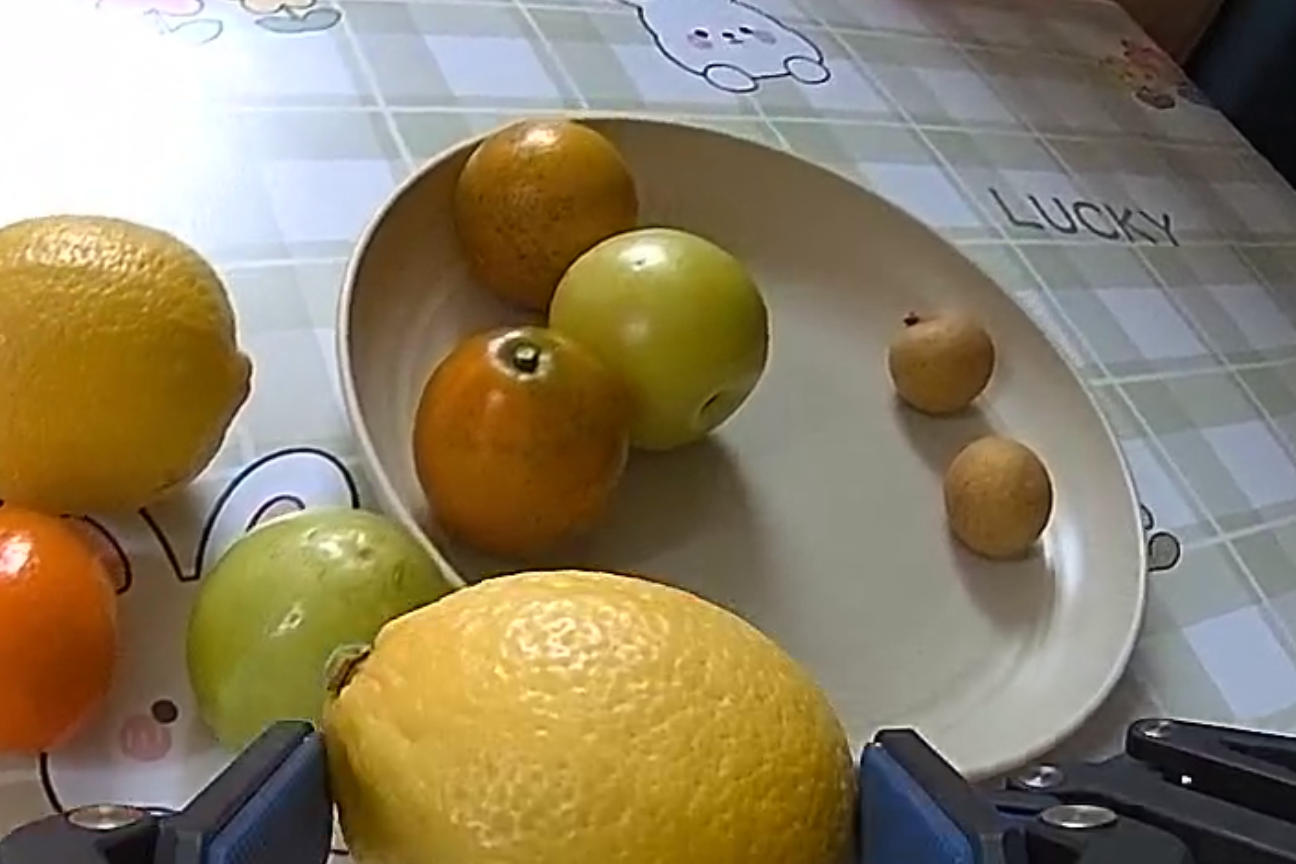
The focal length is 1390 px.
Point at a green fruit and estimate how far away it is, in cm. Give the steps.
Location: (660, 304)
Edge pixels: (610, 242), (729, 414)
Size in pixels = √((729 − 610)² + (414 − 242)²) = 209 px
Physical size ≈ 4.1 cm
Depth = focal length × physical size ÷ size in pixels = 1390 × 4.1 ÷ 209 = 27.3 cm
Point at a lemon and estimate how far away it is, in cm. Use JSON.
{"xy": [67, 361], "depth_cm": 20.9}
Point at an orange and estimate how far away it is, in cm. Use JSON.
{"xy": [17, 594], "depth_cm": 19.1}
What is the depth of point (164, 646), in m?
0.229
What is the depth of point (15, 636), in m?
0.189
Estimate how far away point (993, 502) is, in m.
0.297
